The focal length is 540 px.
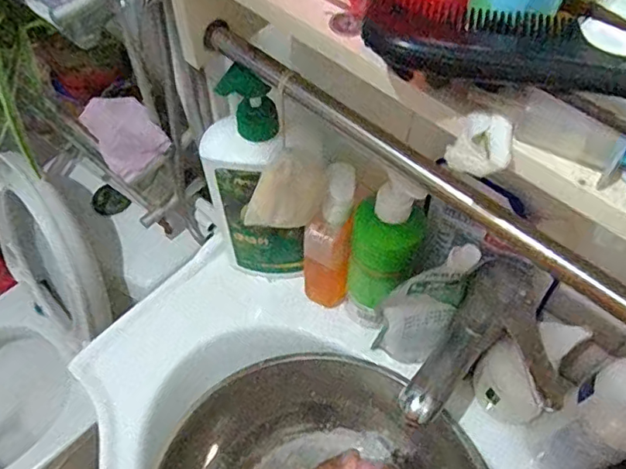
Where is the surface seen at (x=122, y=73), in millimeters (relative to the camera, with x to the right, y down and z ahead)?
(-262, -222, 749)

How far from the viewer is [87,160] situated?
0.97m

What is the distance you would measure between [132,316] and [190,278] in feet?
0.25

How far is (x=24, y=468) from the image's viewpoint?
0.95m

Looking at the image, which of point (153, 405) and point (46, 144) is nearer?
point (153, 405)

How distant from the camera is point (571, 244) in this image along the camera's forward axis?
16.72 inches

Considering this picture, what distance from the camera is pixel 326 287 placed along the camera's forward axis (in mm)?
578

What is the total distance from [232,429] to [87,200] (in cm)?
59.3

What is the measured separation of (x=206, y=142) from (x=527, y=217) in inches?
11.29

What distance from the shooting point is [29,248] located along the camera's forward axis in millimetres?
1054

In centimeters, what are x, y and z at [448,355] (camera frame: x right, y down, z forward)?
(11.7, 10.5, 46.0)

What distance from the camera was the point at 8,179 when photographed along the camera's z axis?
2.935ft

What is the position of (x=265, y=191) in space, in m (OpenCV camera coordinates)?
(-0.040, -0.037, 0.458)

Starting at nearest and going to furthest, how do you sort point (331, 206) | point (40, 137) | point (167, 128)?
1. point (331, 206)
2. point (167, 128)
3. point (40, 137)

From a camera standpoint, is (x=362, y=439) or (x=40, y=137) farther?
(x=40, y=137)

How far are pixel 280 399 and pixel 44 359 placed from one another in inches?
33.43

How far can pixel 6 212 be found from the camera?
988mm

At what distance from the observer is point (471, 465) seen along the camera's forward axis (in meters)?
0.51

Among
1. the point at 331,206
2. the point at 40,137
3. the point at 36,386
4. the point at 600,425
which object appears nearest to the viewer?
the point at 600,425

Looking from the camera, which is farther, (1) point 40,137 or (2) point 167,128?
(1) point 40,137

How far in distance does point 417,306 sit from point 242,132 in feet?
0.73

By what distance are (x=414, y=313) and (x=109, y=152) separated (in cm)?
49.3

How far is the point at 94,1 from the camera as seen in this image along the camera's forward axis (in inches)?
22.48
